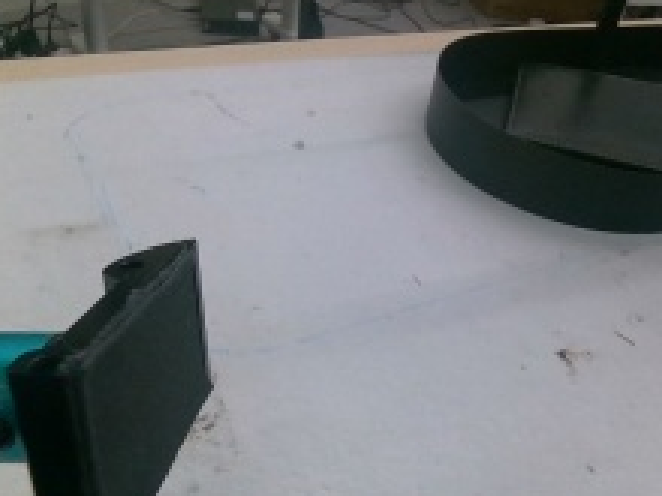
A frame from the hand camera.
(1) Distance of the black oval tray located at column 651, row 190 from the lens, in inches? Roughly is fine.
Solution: Around 10 in.
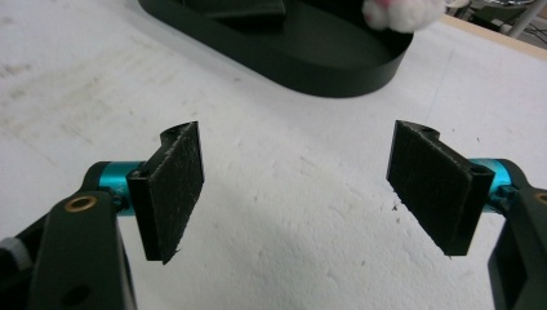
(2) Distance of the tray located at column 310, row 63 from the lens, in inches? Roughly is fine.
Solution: Around 8 in.
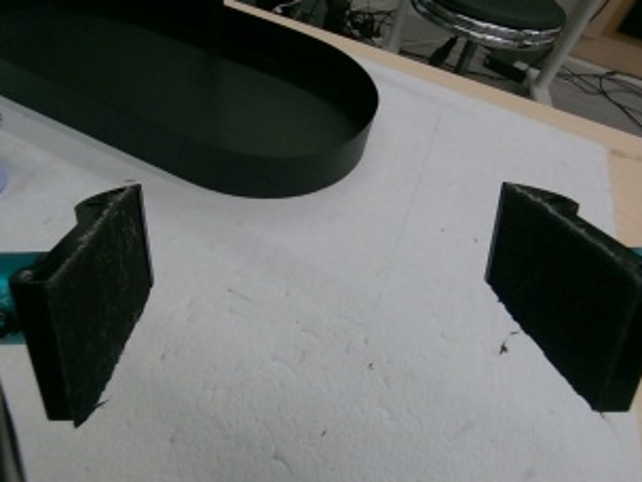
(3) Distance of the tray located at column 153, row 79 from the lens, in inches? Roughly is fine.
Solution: Around 12 in.
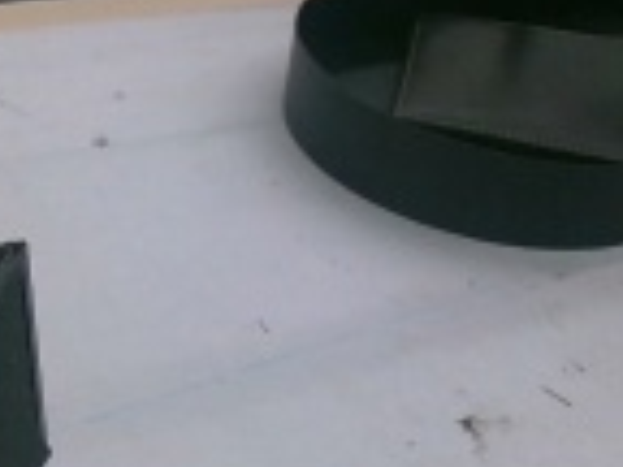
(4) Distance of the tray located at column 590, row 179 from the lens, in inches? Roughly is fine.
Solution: Around 11 in.
